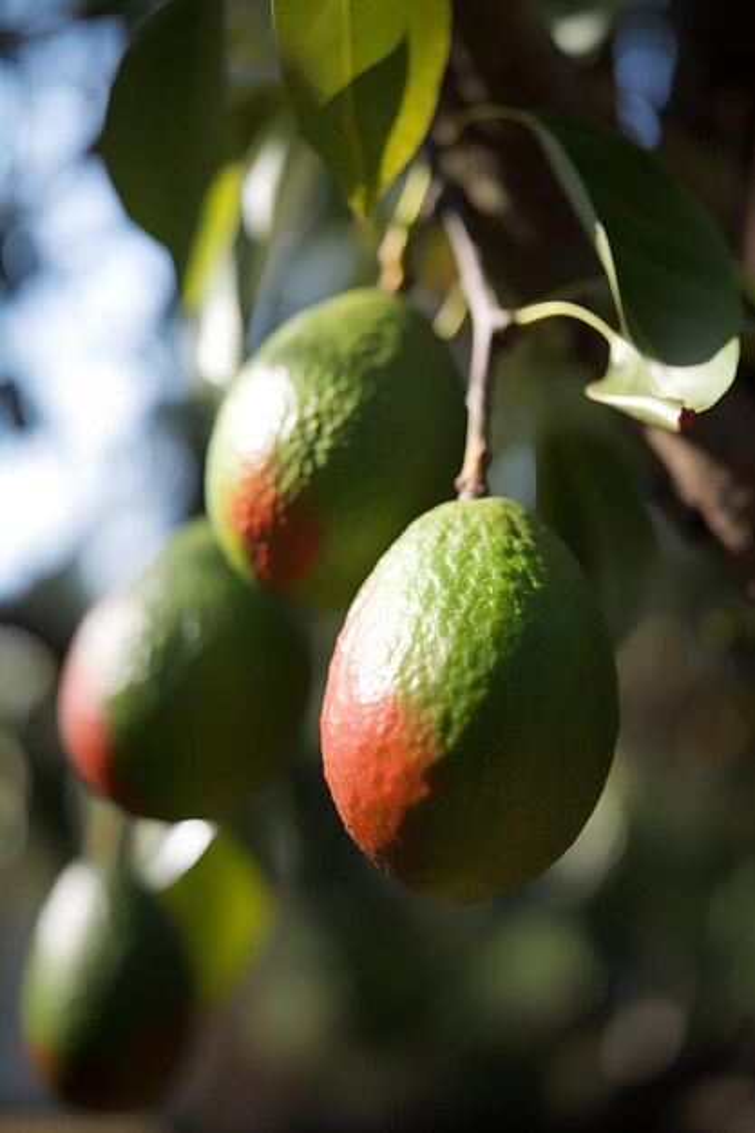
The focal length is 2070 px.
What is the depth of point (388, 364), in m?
0.562
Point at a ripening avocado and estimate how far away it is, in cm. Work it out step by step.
Location: (334, 444)
Edge pixels: (265, 581), (406, 299)
Apparent size = sqrt((406 - 265)^2 + (581 - 299)^2) = 315 px
Physical size ≈ 8.5 cm
Depth = focal length * physical size / apparent size = 2070 * 8.5 / 315 = 55.9 cm
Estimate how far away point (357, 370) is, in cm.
56.4
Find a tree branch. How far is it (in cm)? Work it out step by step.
Location: (480, 357)
Edge pixels: (458, 212), (480, 495)
Apparent size = sqrt((480 - 458)^2 + (495 - 212)^2) = 284 px
Physical size ≈ 7.5 cm
Depth = focal length * physical size / apparent size = 2070 * 7.5 / 284 = 54.7 cm
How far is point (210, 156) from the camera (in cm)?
68.5
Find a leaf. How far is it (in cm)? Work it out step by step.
Location: (647, 241)
Edge pixels: (554, 114), (717, 353)
Apparent size = sqrt((717 - 554)^2 + (353 - 114)^2) = 289 px
Physical size ≈ 7.7 cm
Depth = focal length * physical size / apparent size = 2070 * 7.7 / 289 = 55.2 cm
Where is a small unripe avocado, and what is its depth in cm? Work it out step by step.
Location: (185, 686)
Edge pixels: (145, 813), (203, 520)
Apparent size = sqrt((203 - 145)^2 + (813 - 520)^2) = 299 px
Physical size ≈ 9.5 cm
Depth = focal length * physical size / apparent size = 2070 * 9.5 / 299 = 65.8 cm
